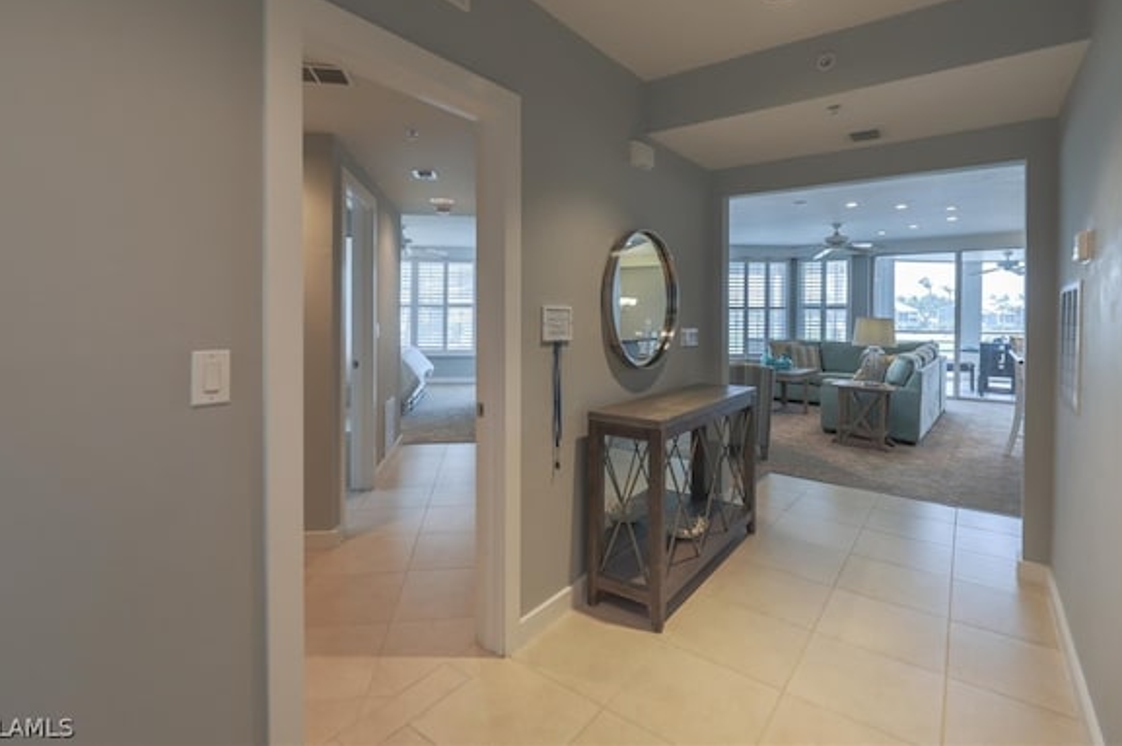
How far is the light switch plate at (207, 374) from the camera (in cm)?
125.4
